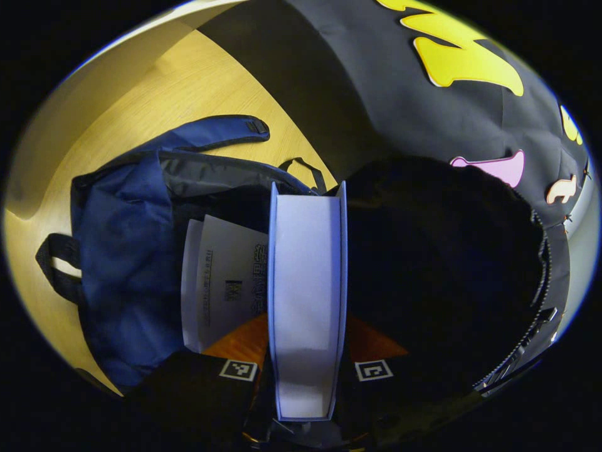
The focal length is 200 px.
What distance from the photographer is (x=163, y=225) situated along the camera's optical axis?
15.1 cm

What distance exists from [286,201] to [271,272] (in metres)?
0.040

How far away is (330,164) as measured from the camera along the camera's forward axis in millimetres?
580

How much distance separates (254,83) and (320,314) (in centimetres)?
45.4

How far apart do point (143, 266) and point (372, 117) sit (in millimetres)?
460

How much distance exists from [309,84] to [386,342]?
0.450 m

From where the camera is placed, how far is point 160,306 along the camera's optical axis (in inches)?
5.48

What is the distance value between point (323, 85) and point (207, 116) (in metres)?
0.232

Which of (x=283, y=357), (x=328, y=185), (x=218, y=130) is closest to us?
(x=283, y=357)

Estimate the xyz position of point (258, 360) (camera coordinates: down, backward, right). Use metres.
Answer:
(0.076, -0.076, -0.022)

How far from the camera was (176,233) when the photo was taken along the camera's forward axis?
163 millimetres

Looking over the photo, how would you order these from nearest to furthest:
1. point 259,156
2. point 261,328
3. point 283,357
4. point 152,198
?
point 283,357
point 261,328
point 152,198
point 259,156

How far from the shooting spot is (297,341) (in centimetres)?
8.9

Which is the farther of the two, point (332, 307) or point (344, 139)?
point (344, 139)

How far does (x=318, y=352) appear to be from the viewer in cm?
8.8

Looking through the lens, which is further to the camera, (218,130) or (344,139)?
(344,139)

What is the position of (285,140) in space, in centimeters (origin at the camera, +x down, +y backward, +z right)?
(-21.0, -39.4, -3.6)

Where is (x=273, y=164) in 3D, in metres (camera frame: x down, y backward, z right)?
(-0.131, -0.355, -0.052)

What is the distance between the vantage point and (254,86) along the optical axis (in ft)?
0.991

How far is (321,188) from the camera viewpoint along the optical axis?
0.503 m

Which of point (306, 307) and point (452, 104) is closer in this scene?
point (306, 307)

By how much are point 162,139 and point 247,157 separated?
15.2cm

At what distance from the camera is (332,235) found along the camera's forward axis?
9.6 centimetres
